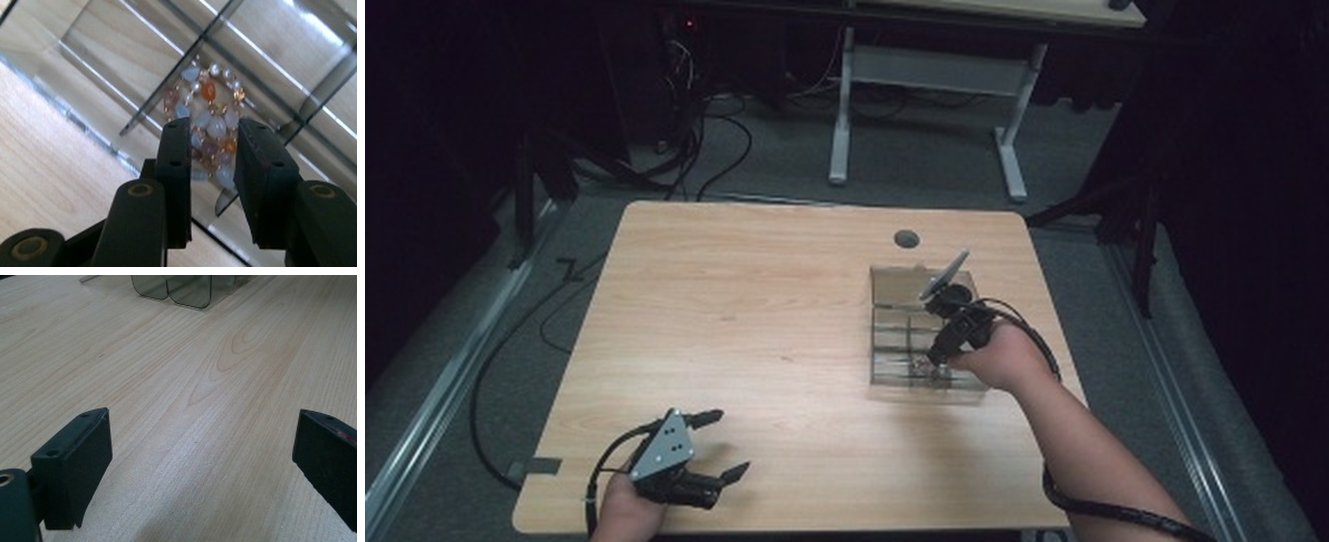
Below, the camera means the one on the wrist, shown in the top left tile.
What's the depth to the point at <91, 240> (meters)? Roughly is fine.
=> 0.07 m.
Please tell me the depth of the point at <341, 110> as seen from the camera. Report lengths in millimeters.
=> 149 mm.
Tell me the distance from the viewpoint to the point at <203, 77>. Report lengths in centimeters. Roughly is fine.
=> 15 cm.
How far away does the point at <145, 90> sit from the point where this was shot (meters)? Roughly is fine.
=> 0.16 m.
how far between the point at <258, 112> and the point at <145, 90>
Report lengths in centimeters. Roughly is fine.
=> 6 cm.
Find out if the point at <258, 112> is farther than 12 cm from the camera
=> Yes.
